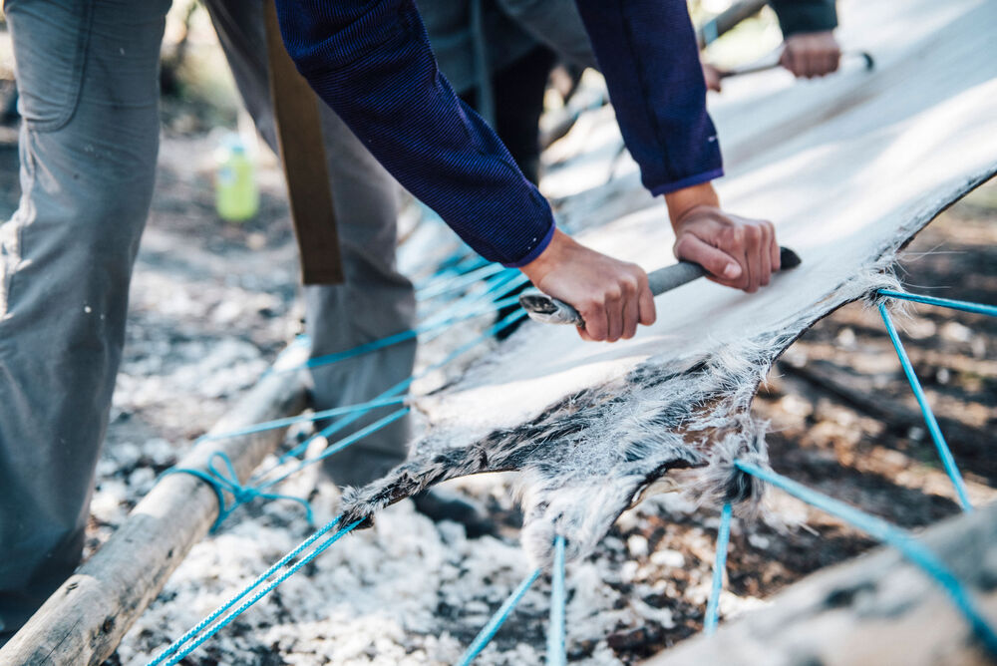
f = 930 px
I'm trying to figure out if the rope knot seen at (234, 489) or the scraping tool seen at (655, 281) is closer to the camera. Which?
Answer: scraping tool
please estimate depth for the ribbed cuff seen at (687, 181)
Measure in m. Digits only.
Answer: 1.28
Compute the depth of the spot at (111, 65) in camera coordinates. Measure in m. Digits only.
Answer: 1.25
